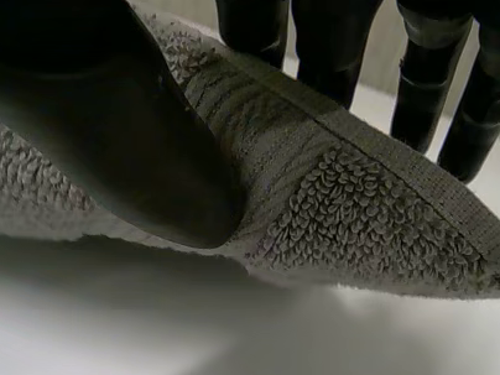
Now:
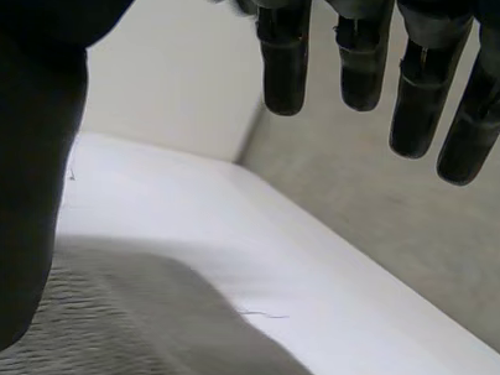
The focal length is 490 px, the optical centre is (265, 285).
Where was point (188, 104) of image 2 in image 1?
out of view
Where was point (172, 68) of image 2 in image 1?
out of view
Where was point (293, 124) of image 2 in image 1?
out of view
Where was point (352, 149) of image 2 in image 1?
out of view
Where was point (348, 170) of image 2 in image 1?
out of view
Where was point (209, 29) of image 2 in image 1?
out of view
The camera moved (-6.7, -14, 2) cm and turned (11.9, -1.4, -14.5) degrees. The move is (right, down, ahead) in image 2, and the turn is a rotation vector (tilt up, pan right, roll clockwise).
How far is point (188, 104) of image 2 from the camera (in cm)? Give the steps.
Match in image 1: out of view, so can't triangulate
Depth ≈ 84.4 cm
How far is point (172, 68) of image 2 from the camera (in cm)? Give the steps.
Match in image 1: out of view, so can't triangulate
Depth ≈ 78.5 cm
